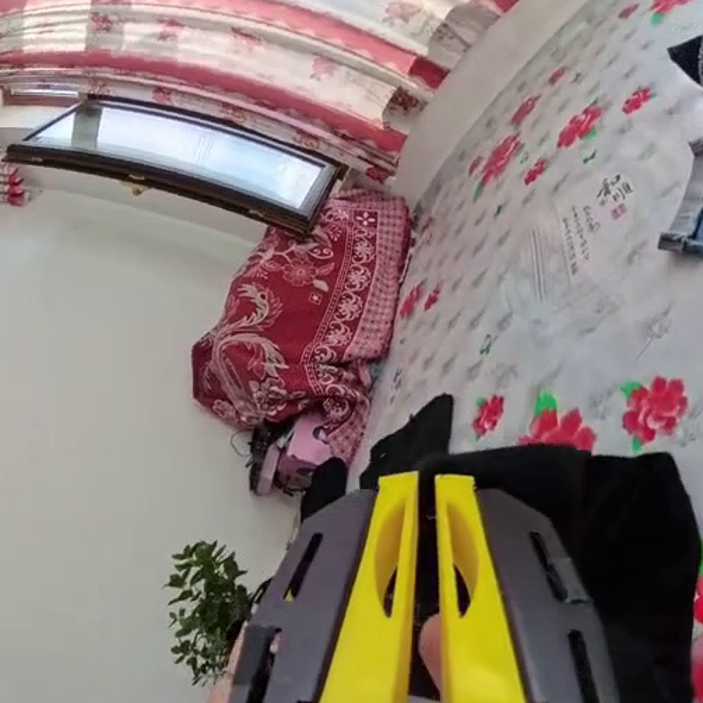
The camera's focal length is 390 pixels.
Tell me if pixel x=134, y=432 is beyond 0.95 metres from the camera. Answer in JSON.
Answer: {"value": true}
Tell me if pixel x=164, y=175 is beyond 2 metres from the camera. Answer in JSON.
Answer: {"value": false}
Tell me if pixel x=70, y=590 is beyond 2.5 metres from the camera. Answer in JSON.
Answer: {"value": false}
Tell me if pixel x=80, y=347 is beyond 1 metre from the camera. Answer in JSON.
Answer: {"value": true}
Tell me if pixel x=693, y=611 is beyond 0.4 metres from the camera. Answer in JSON.
Answer: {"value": false}
Tell me if pixel x=618, y=285 is beyond 0.21 metres from the camera. Answer in JSON.
Answer: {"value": true}
Compute the norm of the vector from pixel x=80, y=347 to pixel x=693, y=611. Give it in metres. Answer in JSON.
Answer: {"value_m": 2.06}
